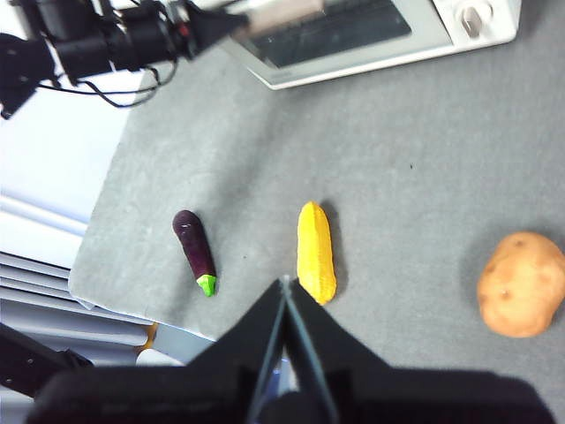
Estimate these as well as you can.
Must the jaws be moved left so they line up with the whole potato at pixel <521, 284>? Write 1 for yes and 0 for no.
0
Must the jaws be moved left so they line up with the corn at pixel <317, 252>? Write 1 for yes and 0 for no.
0
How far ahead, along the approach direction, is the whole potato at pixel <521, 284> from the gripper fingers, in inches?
7 inches
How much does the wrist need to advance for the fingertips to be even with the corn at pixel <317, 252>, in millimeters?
318 millimeters
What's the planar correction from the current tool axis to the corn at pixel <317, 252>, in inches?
1 inch to the right and 6 inches down
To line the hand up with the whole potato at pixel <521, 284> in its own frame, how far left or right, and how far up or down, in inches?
8 inches to the right and 4 inches down
